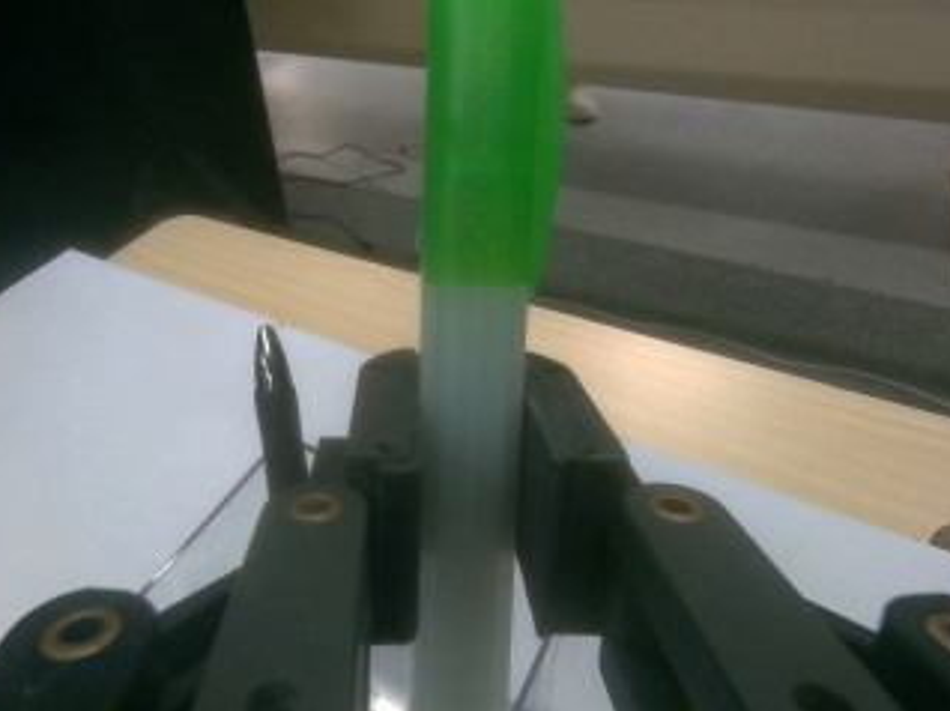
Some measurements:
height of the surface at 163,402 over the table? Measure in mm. Approx. 0 millimeters
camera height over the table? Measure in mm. Approx. 241 millimeters
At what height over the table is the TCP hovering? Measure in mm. Approx. 159 millimeters
